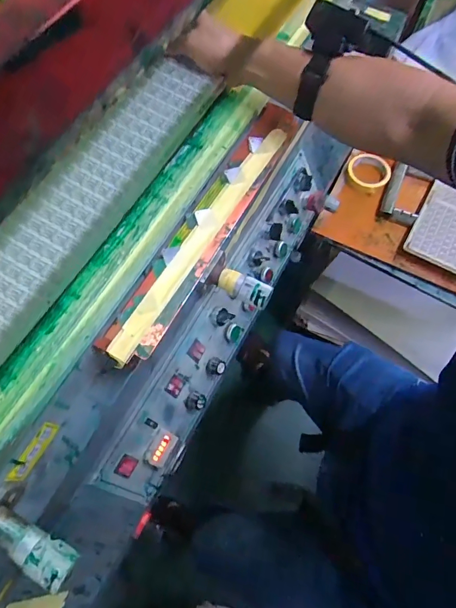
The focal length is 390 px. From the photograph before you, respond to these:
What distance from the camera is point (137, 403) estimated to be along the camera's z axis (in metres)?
0.505

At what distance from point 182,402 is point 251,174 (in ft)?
1.076

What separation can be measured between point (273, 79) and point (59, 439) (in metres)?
0.477

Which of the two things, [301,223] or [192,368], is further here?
[301,223]

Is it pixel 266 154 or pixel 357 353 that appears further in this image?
pixel 357 353

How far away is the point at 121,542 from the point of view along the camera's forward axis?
0.518 metres

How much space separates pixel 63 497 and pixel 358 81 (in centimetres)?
55.2

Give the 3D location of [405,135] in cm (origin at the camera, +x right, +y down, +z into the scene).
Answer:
(18.4, -17.6, 40.5)

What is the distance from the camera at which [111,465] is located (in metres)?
0.489

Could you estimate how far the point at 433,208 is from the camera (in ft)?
2.709

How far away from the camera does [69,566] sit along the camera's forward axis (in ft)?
1.113

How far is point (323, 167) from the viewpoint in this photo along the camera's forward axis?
2.407 feet

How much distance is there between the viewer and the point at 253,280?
0.520 meters

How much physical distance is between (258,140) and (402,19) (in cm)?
42.3

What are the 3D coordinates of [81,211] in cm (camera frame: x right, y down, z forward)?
(-16.3, -10.4, 43.5)

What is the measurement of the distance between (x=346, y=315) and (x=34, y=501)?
3.403 feet

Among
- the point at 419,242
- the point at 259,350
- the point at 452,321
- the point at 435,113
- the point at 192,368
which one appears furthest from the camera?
the point at 259,350

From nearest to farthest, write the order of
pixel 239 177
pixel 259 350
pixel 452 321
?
pixel 239 177, pixel 452 321, pixel 259 350

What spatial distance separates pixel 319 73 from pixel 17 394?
45.9cm

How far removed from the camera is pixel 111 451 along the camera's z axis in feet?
1.595

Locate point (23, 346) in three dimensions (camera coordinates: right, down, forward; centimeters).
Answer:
(-20.2, 4.2, 38.4)

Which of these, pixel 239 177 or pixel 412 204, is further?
pixel 412 204

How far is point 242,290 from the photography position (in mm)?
521
